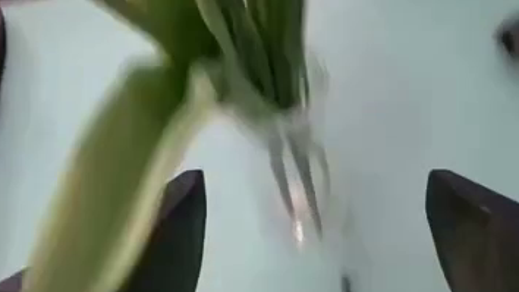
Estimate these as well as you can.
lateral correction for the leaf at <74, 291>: left 3.3 centimeters
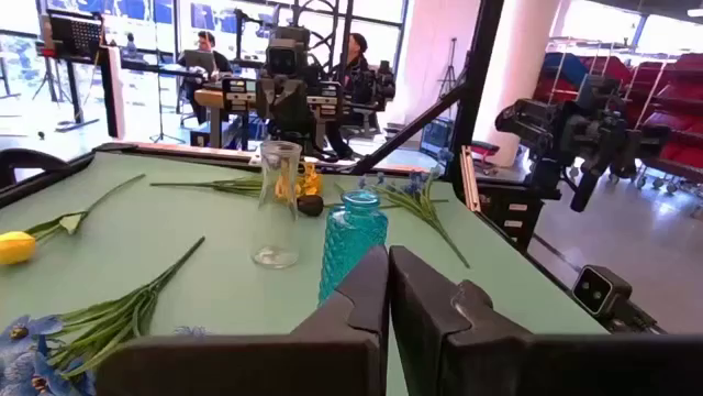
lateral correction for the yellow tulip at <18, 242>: left 34.8 centimeters
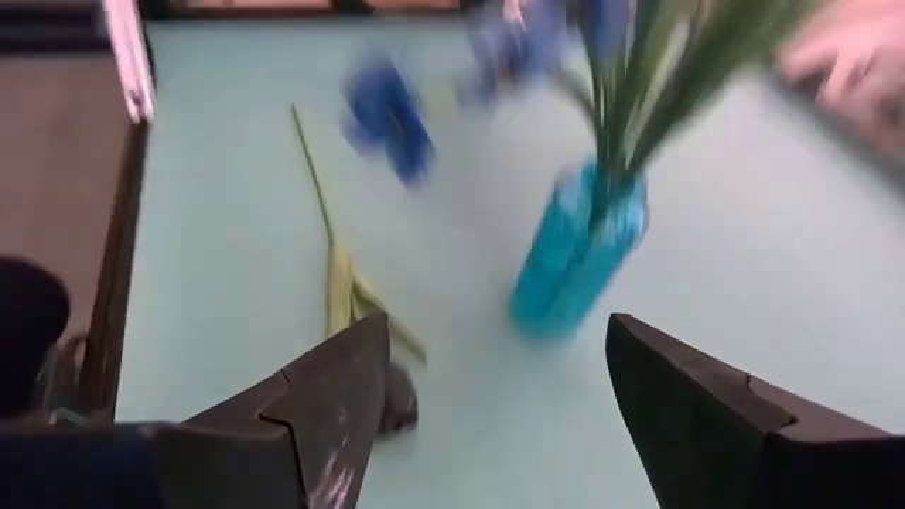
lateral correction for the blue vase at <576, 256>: right 5.5 centimeters
